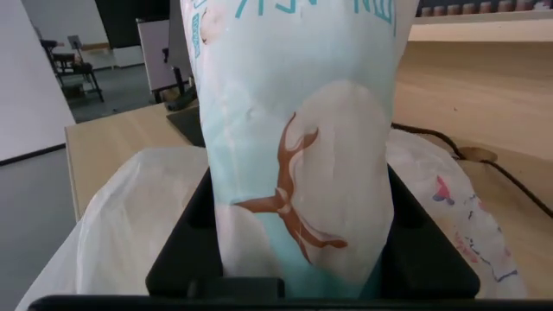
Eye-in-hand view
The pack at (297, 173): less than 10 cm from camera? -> yes
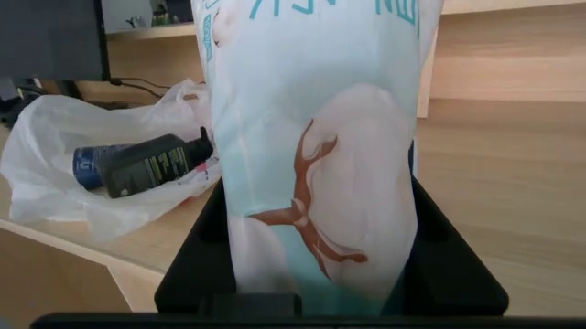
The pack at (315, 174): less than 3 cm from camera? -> no
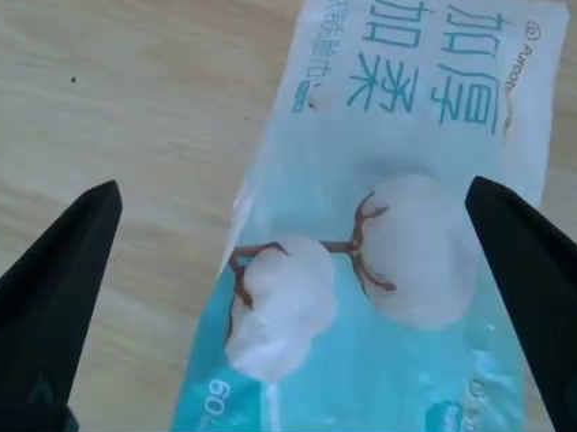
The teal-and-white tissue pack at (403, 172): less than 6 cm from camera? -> no
